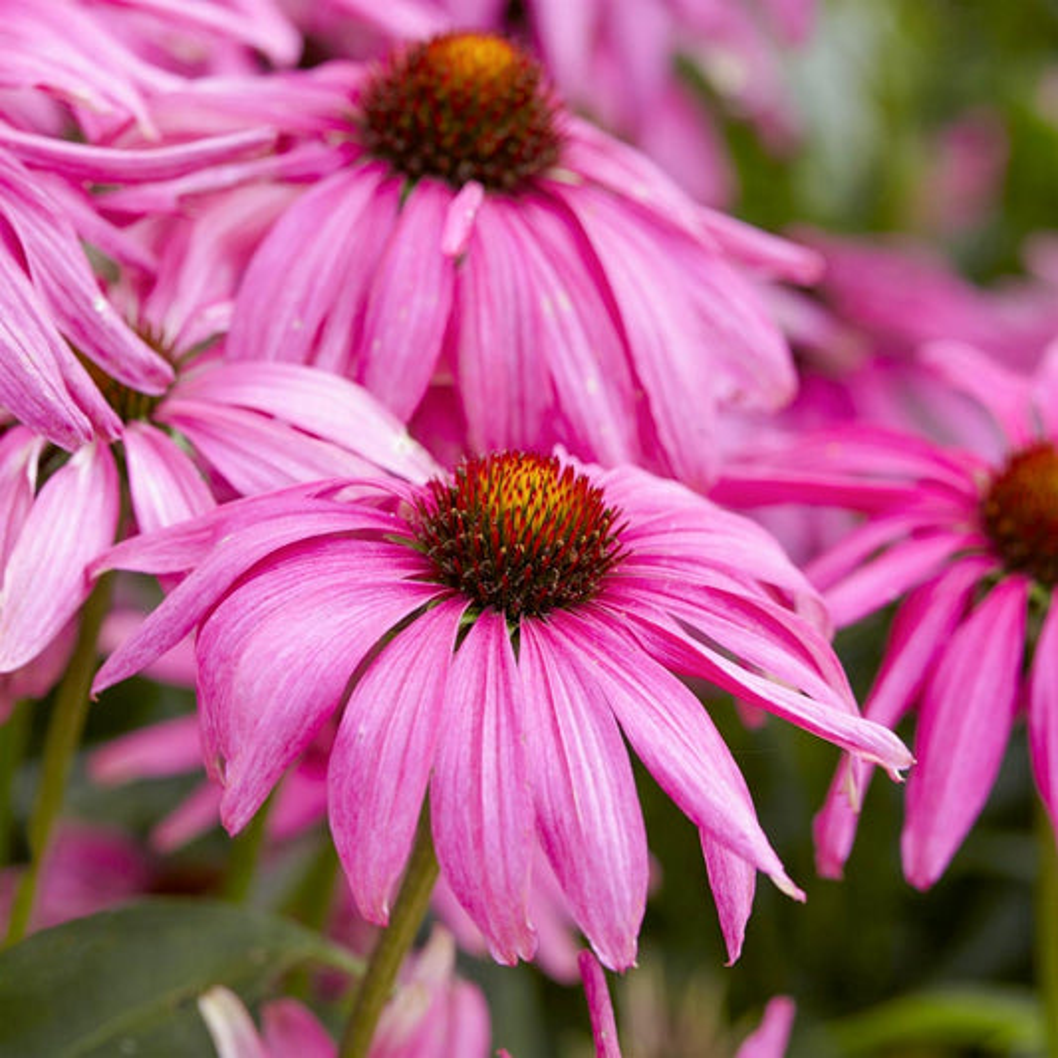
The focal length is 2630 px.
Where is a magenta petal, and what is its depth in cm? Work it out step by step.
Pixel: (487, 789)
Edge pixels: (479, 618), (499, 959)
Span in pixels = √((499 − 479)² + (959 − 618)²) = 342 px
True span ≈ 4.5 cm
Distance = focal length × true span / span in pixels = 2630 × 4.5 / 342 = 34.6 cm
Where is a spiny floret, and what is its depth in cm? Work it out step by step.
Pixel: (519, 532)
Edge pixels: (417, 517), (622, 552)
Span in pixels = √((622 − 417)² + (552 − 517)²) = 208 px
True span ≈ 3.1 cm
Distance = focal length × true span / span in pixels = 2630 × 3.1 / 208 = 39.2 cm
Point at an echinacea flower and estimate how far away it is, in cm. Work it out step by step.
Pixel: (501, 673)
Edge pixels: (102, 566), (906, 751)
Span in pixels = √((906 − 102)² + (751 − 566)²) = 825 px
True span ≈ 11.3 cm
Distance = focal length × true span / span in pixels = 2630 × 11.3 / 825 = 36.0 cm
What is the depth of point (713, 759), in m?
0.353
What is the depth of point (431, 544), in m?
0.388
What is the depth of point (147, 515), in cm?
38.9
